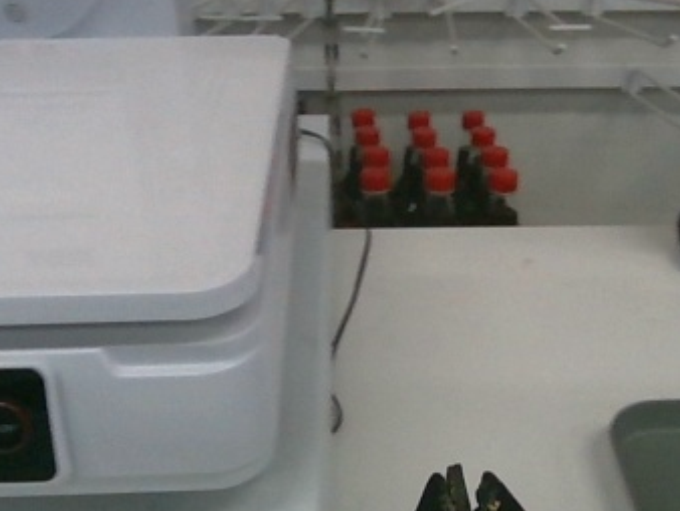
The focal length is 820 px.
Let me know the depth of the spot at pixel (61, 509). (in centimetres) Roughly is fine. 27
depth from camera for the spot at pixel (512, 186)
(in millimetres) 868
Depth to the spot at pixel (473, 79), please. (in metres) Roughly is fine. 1.07
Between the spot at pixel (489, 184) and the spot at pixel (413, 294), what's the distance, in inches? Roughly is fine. 12
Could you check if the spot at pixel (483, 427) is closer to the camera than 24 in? yes
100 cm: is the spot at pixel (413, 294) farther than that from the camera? no
